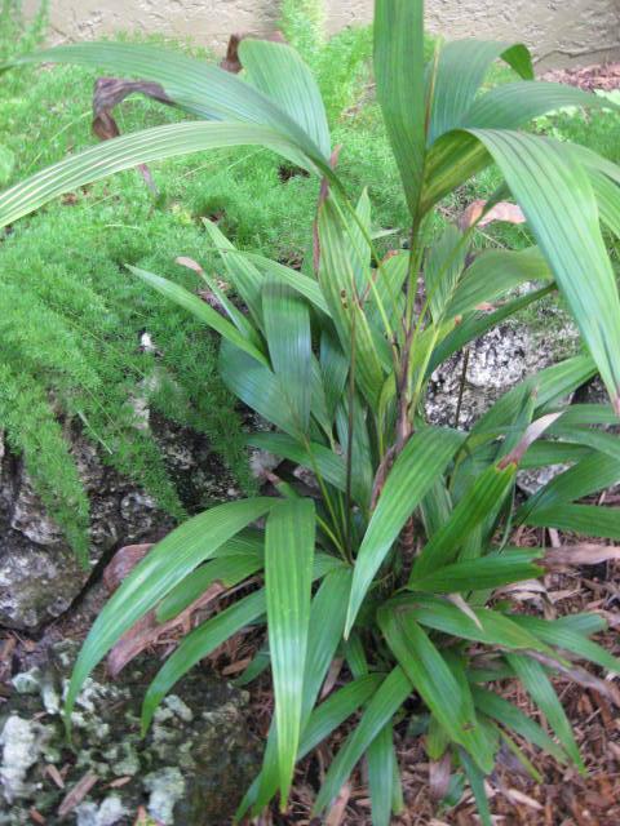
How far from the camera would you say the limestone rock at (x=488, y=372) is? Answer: 1.76 meters
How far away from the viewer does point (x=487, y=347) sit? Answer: 1.75 meters
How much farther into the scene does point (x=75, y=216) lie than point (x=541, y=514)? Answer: 0.27 meters
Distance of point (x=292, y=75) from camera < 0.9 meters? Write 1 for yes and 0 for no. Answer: 0
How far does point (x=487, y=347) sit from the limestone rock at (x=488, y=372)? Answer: 0.03 meters
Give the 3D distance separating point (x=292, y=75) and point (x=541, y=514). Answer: 0.58 meters
